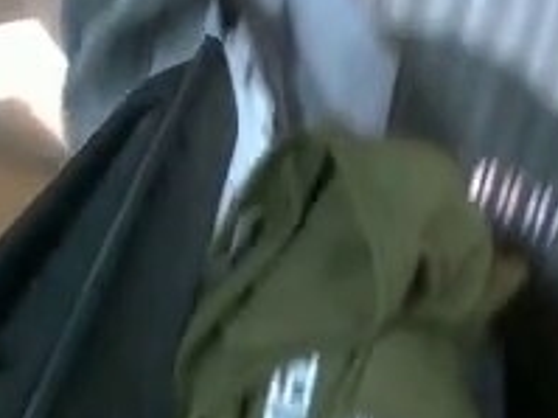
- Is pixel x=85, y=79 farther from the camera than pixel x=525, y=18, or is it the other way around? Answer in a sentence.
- The more distant is pixel x=525, y=18.
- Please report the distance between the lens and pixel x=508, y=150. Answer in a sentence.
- Its depth is about 74.2 cm.
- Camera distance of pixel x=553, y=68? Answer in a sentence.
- I'd say 64.9 cm.
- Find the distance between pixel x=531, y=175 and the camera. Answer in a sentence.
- It's about 73.1 cm away.
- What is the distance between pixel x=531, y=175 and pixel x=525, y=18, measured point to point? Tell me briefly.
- Somewhere around 14.2 cm.
